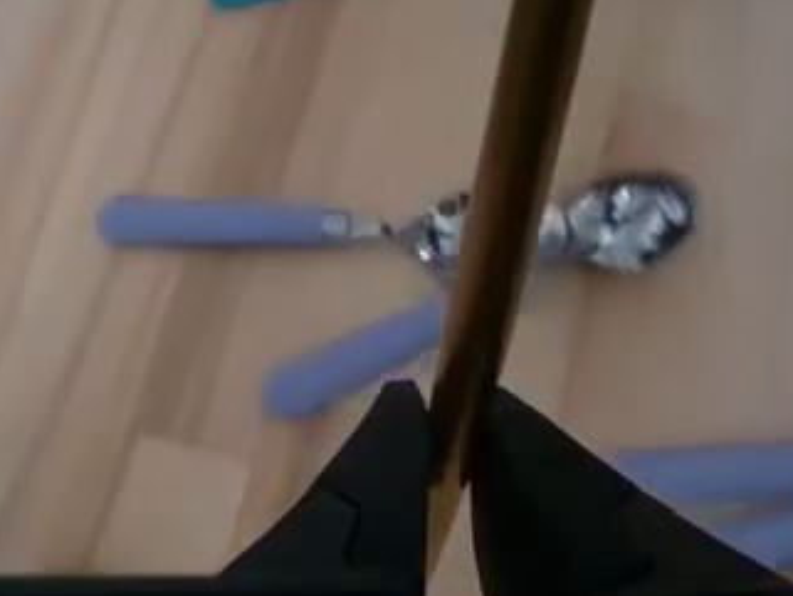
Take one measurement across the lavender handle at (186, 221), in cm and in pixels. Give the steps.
Physical span ~ 9.2 cm
Edge pixels: (97, 221), (347, 221)
Apparent span = 347 - 97 = 250 px
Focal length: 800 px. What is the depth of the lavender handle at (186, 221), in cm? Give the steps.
Distance from the camera = focal length * physical span / apparent span = 800 * 9.2 / 250 = 29.4 cm
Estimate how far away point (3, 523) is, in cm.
27.0
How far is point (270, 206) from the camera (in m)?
0.29
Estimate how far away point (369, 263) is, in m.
0.29
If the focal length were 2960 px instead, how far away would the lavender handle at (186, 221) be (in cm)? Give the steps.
Distance from the camera = focal length * physical span / apparent span = 2960 * 9.2 / 250 = 108.9 cm
